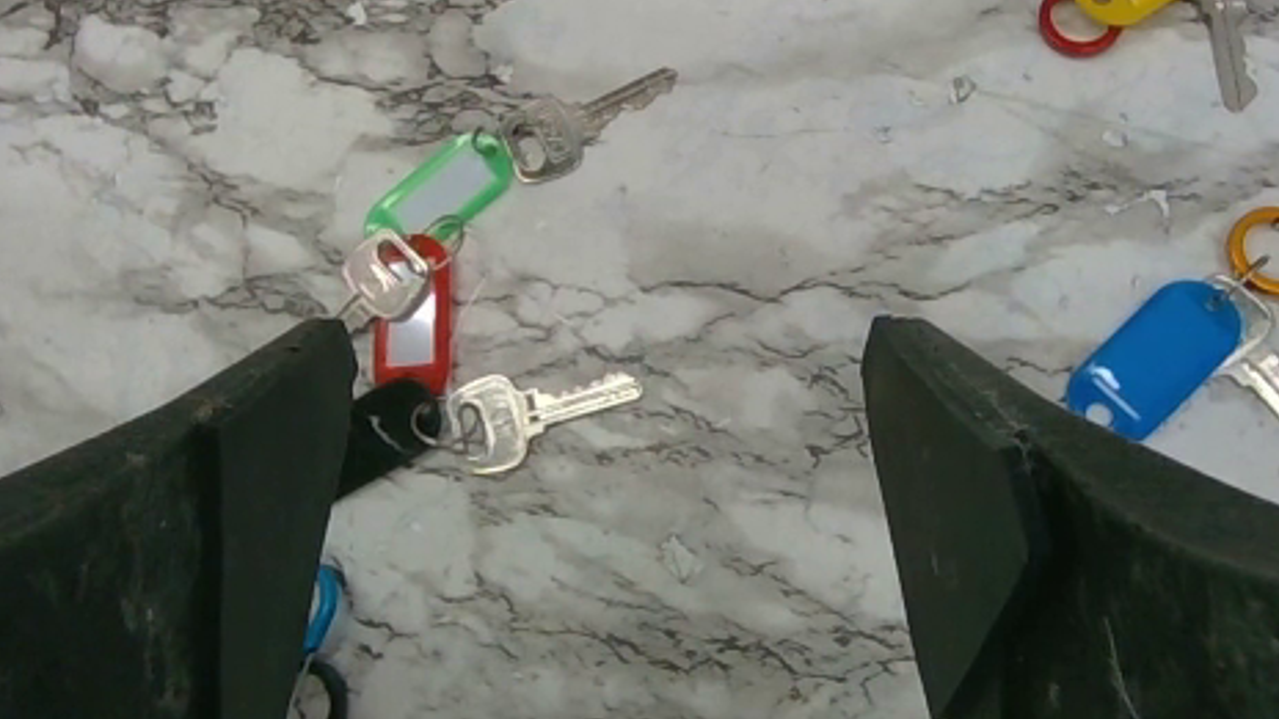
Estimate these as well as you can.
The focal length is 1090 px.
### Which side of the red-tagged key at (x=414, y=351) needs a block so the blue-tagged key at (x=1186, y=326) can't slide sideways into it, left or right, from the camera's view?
right

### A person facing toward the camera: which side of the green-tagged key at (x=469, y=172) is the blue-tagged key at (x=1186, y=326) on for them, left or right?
left

